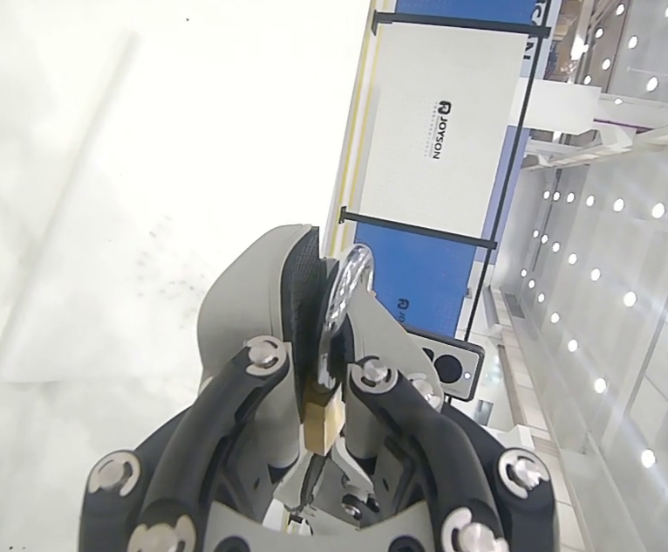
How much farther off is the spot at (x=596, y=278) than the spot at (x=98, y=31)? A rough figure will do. Roughly 7.2 m.
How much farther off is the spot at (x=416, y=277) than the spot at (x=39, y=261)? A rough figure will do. Roughly 2.9 m.
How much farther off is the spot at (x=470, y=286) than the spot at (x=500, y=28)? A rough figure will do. Roughly 0.6 m.
